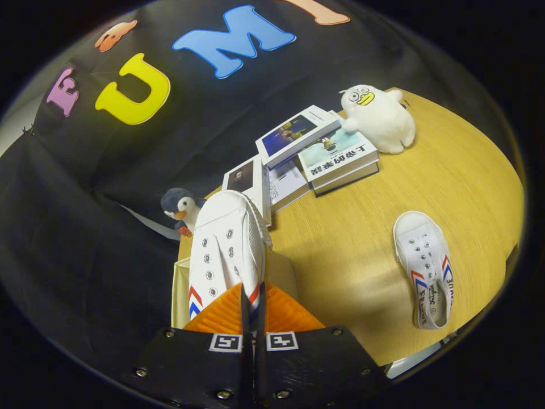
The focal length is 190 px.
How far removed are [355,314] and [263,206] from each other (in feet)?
1.085

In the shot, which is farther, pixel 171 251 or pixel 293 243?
pixel 171 251

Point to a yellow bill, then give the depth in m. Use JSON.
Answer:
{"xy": [366, 99], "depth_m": 0.307}

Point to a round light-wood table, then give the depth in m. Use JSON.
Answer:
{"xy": [395, 187], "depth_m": 0.327}

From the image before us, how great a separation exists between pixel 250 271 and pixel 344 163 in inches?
12.56

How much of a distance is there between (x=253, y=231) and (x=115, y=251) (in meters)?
0.956

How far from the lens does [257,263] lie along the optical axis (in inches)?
5.23

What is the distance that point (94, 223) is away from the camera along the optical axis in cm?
61.2

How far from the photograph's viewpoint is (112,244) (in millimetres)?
665

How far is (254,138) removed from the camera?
2.400ft

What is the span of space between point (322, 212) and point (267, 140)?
308mm

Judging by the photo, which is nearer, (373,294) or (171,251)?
(373,294)

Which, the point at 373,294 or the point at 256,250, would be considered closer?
the point at 256,250

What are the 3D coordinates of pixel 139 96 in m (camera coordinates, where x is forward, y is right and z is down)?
(0.458, -0.490, -0.495)

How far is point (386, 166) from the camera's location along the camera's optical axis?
1.183 feet

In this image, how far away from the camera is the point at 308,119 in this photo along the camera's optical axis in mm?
477

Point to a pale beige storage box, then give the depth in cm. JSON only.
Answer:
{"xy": [180, 292], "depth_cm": 30.7}

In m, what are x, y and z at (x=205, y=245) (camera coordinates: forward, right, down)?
(0.165, -0.063, 0.045)

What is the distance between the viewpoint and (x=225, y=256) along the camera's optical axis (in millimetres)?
148

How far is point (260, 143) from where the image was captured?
559 millimetres
